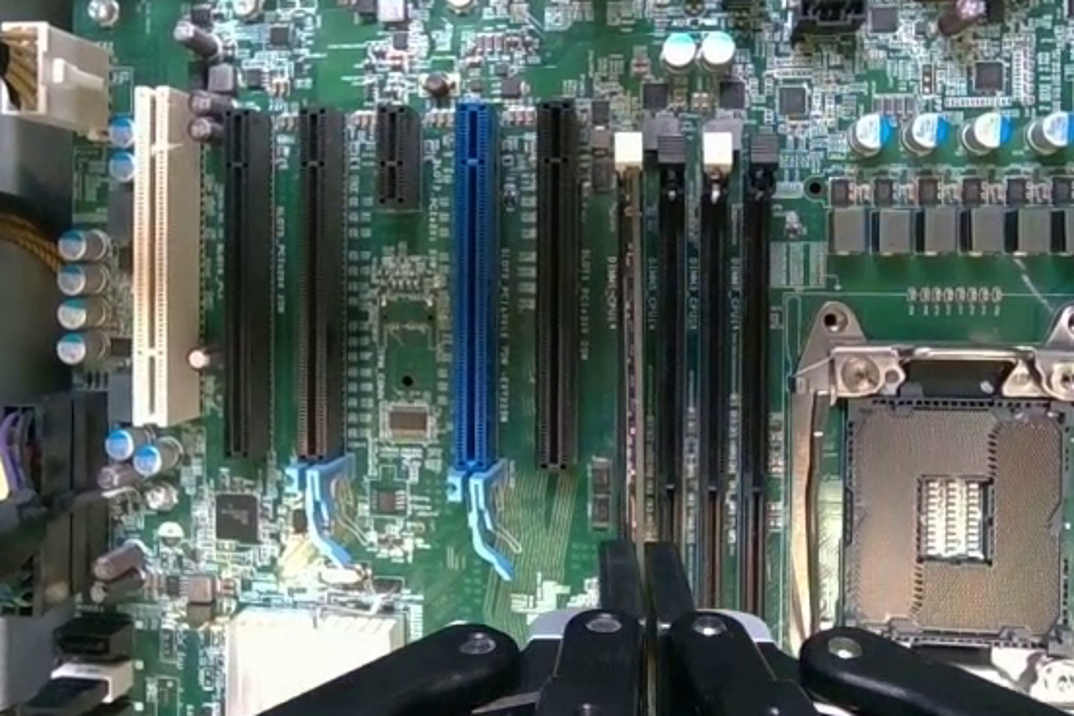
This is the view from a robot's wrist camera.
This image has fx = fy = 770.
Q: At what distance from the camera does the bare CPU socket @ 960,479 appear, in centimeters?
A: It's about 18.3 cm away.
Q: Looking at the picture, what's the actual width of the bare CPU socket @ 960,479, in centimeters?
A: Something like 4.8 cm.
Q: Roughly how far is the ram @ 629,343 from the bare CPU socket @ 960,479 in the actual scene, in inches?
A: Roughly 3.4 in.
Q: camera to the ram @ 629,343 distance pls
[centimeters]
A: Roughly 18.9 cm.
